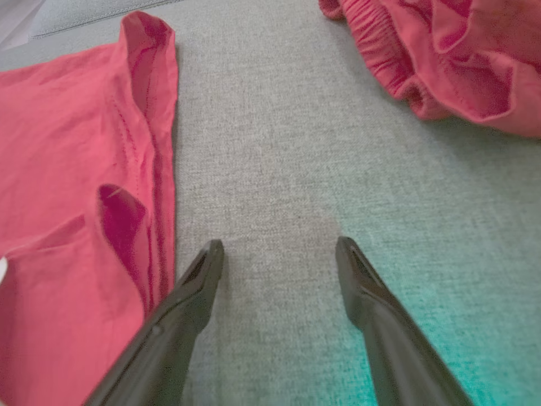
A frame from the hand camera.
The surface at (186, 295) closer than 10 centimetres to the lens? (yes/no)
Yes

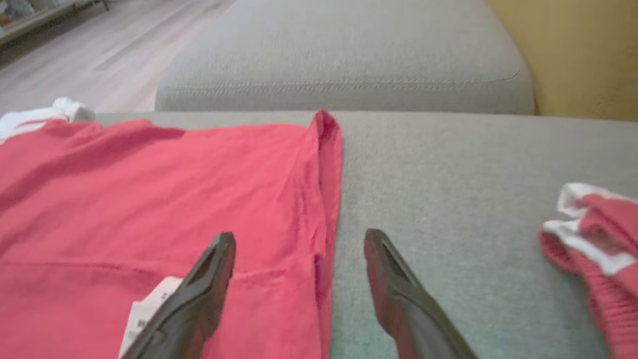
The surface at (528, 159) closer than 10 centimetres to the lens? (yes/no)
No

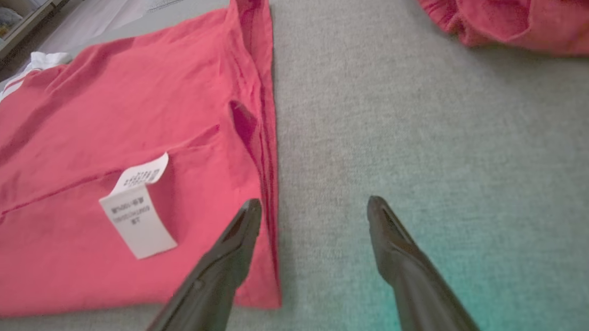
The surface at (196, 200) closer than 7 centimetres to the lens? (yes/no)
No

